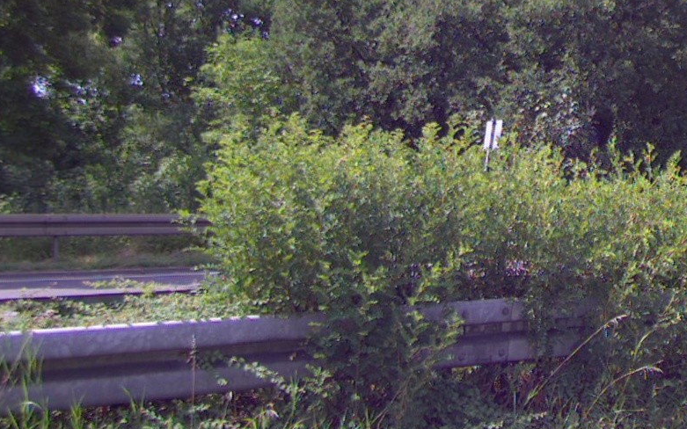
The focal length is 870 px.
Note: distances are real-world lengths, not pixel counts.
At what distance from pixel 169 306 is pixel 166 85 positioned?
125ft

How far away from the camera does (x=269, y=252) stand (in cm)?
371

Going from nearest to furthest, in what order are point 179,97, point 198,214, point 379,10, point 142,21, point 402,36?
1. point 198,214
2. point 402,36
3. point 379,10
4. point 179,97
5. point 142,21

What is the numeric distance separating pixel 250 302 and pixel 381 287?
55 cm

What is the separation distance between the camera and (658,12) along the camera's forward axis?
22.1 m

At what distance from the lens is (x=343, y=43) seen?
2753 cm

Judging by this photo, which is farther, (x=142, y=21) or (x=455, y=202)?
(x=142, y=21)

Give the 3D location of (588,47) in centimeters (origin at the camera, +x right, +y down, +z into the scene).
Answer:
(608, -401, 2076)

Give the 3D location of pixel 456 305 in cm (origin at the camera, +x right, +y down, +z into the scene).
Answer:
(53, 41, 399)

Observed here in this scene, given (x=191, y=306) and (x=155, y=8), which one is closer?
(x=191, y=306)

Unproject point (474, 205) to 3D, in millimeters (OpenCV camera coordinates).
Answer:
(614, -41, 4003)

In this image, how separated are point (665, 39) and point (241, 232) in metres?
19.4

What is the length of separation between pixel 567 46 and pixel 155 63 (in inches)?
949

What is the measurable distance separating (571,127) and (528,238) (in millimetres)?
15883

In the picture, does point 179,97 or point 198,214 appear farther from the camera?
point 179,97

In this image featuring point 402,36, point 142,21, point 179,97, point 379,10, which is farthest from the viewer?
point 142,21

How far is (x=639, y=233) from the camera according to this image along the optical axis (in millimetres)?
4333

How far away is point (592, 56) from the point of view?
2388 centimetres

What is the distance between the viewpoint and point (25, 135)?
664 inches

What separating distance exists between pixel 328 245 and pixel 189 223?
0.58m

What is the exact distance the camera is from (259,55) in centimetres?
2965

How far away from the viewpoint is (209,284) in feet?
12.7

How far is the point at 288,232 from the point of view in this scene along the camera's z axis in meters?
3.71
